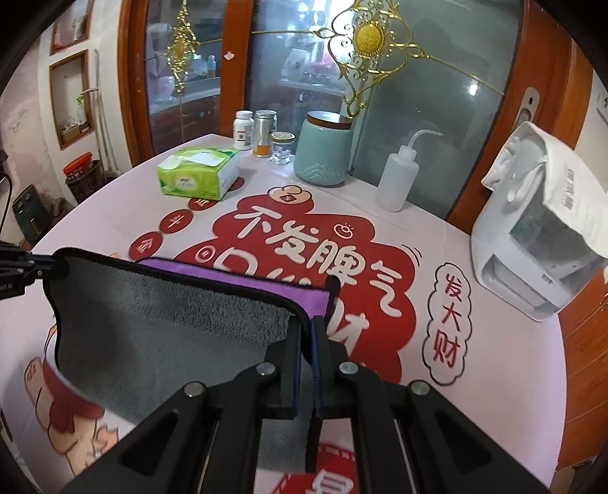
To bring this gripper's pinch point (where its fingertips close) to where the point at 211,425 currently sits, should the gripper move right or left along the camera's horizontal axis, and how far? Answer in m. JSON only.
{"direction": "left", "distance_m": 0.032}

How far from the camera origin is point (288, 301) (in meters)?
0.137

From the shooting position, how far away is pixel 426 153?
41.9 centimetres

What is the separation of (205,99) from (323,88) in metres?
0.473

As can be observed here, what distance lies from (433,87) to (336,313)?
1.536ft

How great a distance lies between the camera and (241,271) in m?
0.293

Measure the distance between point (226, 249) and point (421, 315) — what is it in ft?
0.933

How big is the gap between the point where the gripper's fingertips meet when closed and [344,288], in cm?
17.5

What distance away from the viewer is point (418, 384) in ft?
0.202

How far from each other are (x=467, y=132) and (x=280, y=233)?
433mm

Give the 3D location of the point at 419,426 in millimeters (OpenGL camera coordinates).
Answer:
(33, -47, -48)

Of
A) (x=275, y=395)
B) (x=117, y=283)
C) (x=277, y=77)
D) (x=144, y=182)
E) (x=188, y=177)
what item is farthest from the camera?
(x=277, y=77)

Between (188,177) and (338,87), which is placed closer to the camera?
(188,177)

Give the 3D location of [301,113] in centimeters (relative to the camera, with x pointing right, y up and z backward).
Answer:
(-0.8, 36.3, -48.9)

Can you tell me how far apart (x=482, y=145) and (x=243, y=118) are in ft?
1.797

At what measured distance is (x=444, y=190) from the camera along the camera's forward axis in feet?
1.479

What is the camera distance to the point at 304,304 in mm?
263

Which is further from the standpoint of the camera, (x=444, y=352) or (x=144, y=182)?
(x=144, y=182)

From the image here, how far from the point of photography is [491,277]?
32.1 centimetres

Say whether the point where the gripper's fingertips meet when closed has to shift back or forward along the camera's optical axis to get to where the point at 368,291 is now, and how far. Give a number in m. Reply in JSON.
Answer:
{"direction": "forward", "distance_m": 0.170}

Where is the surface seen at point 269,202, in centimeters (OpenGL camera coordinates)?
(-6.1, 10.3, -39.5)

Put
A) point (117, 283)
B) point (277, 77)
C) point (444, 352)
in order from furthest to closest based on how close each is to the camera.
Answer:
point (277, 77)
point (444, 352)
point (117, 283)

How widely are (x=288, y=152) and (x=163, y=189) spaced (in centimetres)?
28.4

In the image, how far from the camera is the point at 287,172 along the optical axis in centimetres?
47.7

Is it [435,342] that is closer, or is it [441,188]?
[435,342]

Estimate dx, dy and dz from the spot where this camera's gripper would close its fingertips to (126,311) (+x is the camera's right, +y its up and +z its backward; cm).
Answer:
(-14.9, -0.5, -1.8)

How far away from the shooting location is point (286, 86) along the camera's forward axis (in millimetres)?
454
